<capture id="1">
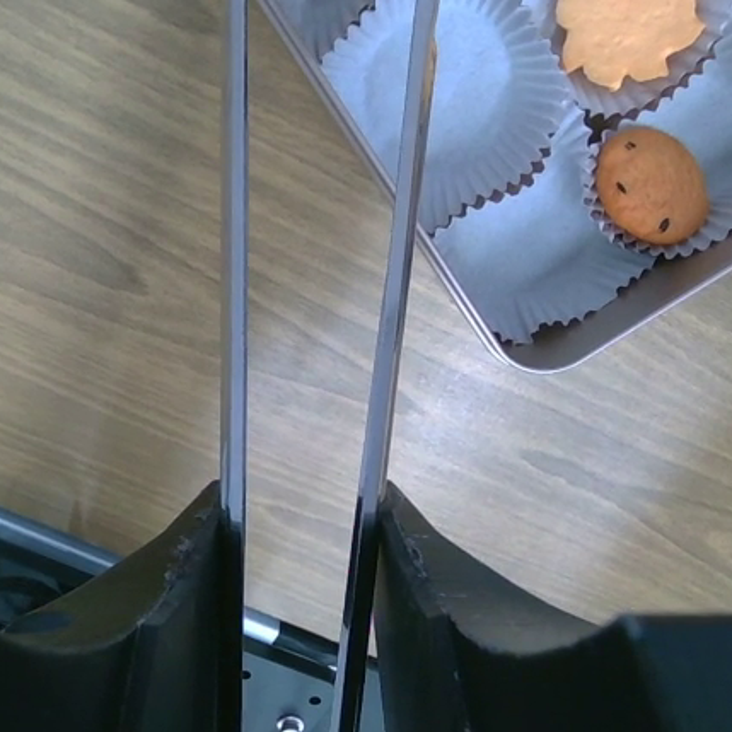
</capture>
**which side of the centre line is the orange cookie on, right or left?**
right

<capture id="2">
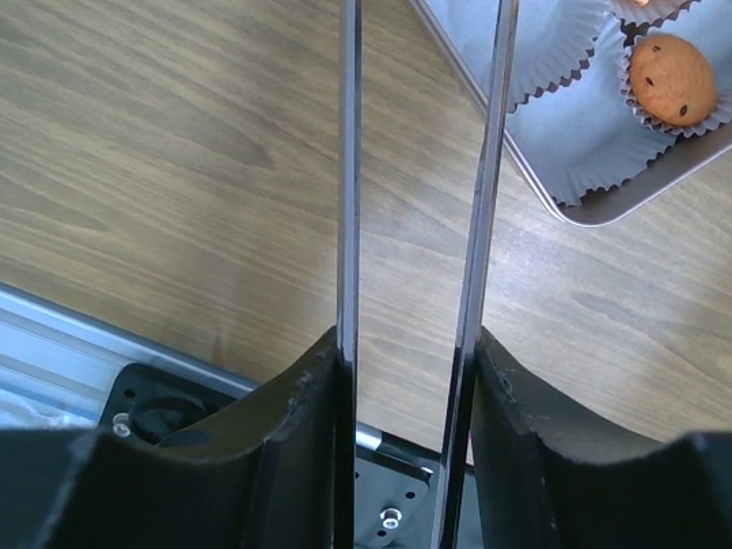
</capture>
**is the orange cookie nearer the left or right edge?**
right

